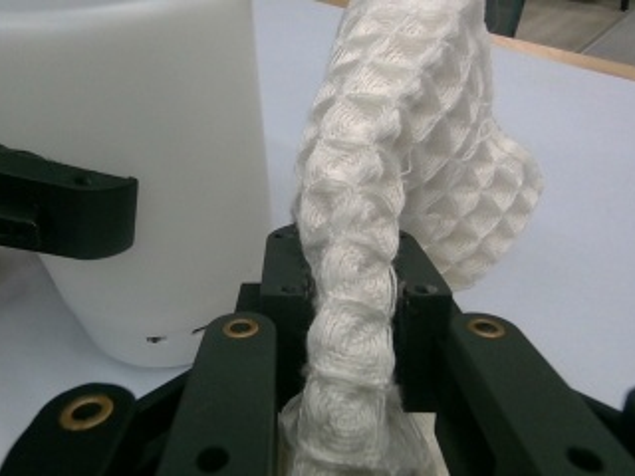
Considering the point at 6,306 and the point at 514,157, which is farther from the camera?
the point at 6,306

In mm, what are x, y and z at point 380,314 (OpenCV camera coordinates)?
(11, 13, 74)

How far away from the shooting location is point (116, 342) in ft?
0.51

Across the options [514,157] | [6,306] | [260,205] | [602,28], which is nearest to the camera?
[514,157]

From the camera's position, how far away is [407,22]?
0.09 m

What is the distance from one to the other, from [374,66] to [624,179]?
8.83 inches

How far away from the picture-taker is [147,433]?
0.196 ft

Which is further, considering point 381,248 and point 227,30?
point 227,30

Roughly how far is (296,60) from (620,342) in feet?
1.02

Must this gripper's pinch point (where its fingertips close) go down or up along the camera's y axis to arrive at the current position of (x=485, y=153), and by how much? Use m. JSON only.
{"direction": "up", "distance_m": 0.032}

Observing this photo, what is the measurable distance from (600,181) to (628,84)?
144mm

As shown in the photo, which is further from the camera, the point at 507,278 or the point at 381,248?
the point at 507,278

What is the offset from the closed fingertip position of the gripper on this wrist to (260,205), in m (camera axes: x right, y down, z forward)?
(-0.025, -0.020, 0.042)

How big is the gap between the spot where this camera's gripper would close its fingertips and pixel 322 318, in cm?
3.9

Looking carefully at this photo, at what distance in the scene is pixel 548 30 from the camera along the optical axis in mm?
2364

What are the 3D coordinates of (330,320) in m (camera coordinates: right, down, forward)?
(0.002, 0.014, 0.073)

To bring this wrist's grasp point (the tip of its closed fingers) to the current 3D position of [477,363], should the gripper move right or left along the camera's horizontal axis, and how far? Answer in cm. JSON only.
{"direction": "right", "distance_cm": 1.9}

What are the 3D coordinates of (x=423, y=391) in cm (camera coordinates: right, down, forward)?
(2.0, 2.9, 8.2)

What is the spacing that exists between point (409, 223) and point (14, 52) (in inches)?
4.09

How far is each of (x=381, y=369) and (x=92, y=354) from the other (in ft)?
0.45

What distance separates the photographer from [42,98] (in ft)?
0.33

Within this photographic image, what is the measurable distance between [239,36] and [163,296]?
0.09 m

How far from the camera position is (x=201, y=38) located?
107 mm

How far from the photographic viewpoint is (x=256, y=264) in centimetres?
16.6

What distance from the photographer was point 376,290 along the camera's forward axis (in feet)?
0.25

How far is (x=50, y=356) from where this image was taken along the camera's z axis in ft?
0.54

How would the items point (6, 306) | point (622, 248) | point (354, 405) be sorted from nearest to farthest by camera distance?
point (354, 405), point (6, 306), point (622, 248)
